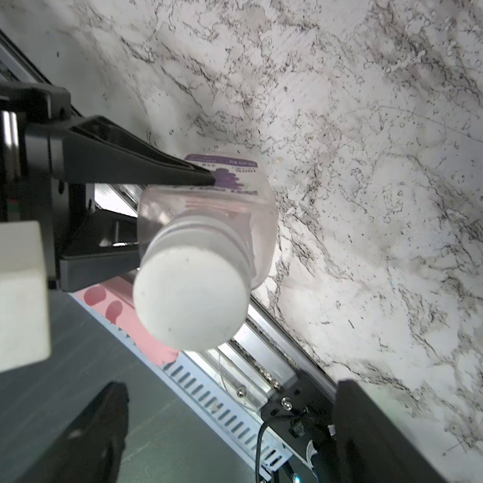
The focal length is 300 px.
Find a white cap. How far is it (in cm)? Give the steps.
Location: (191, 291)
Edges: (182, 349), (203, 215)
Span in pixels = √((203 − 182)² + (349 − 215)²) = 136 px
True span ≈ 4.9 cm
Depth = focal length × true span / span in pixels = 300 × 4.9 / 136 = 10.8 cm
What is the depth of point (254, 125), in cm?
28.4
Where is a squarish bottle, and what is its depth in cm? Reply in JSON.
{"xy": [206, 229], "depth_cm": 10.5}
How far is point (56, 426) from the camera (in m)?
0.347
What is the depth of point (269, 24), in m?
0.266
